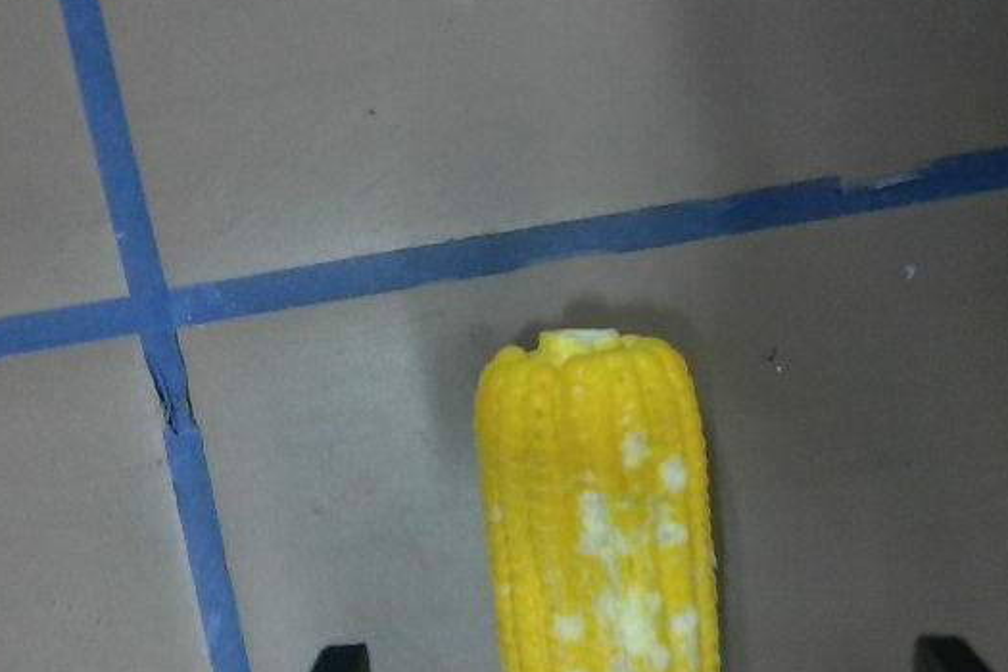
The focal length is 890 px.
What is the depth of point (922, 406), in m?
0.223
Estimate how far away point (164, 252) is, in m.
0.224
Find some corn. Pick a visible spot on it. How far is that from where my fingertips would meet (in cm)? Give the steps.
Where the fingertips would meet: pixel (634, 661), depth ≈ 16.0 cm
Corn: pixel (588, 425), depth ≈ 18.5 cm
Ahead = object depth − fingertip depth = 18.5 − 16.0 = 2.5 cm
Right of the fingertips ≈ -0.8 cm
Down from the fingertips ≈ -4.0 cm
Distance = √(ahead² + right² + down²) = √(2.5² + (-0.8)² + (-4.0)²) = 4.8 cm
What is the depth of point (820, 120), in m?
0.216
